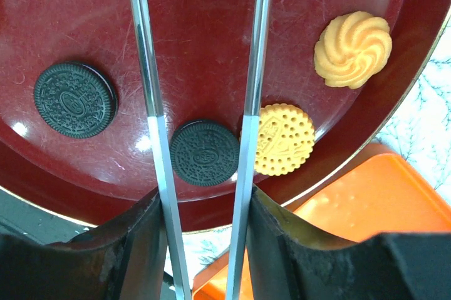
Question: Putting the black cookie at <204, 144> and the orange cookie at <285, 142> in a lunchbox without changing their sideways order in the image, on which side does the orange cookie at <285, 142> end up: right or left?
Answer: right

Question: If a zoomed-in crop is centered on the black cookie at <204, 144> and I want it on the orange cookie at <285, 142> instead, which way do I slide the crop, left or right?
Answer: right

